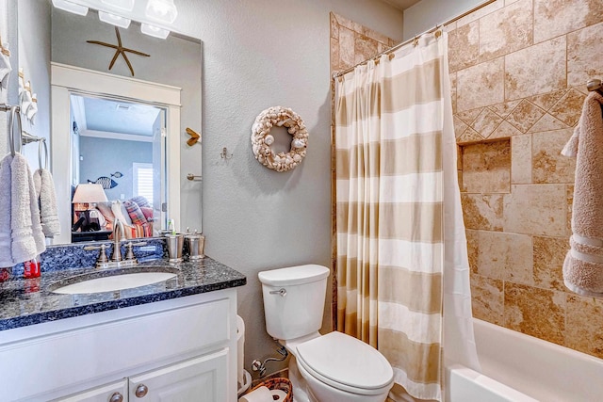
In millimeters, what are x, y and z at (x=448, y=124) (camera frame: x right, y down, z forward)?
(688, -358, 1434)

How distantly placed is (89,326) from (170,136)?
983 mm

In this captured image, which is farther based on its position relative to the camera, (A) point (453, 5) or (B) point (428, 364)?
(A) point (453, 5)

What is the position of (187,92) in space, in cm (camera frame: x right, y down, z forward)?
(-61, -58, 162)

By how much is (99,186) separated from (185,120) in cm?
53

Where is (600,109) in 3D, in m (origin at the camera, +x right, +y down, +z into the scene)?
(0.75, -0.23, 0.77)

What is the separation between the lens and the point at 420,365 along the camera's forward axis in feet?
4.83

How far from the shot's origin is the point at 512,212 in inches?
75.2

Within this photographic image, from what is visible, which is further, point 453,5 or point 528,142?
point 453,5

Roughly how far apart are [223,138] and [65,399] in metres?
1.27

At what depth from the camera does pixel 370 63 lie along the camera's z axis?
1783mm

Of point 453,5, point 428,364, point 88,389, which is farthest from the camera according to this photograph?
point 453,5

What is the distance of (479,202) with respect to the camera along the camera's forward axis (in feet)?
6.85

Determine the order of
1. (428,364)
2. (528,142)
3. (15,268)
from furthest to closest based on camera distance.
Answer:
(528,142) > (428,364) > (15,268)

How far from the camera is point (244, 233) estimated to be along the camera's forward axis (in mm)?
1802

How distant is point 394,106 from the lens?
5.35ft

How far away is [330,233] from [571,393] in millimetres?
1508

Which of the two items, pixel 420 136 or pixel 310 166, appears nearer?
pixel 420 136

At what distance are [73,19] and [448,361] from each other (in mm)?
2346

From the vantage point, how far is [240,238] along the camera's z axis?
179 cm

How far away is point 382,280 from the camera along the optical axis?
1.66 meters

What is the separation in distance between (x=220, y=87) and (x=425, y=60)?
1078mm

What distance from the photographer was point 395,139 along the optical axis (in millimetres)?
1626
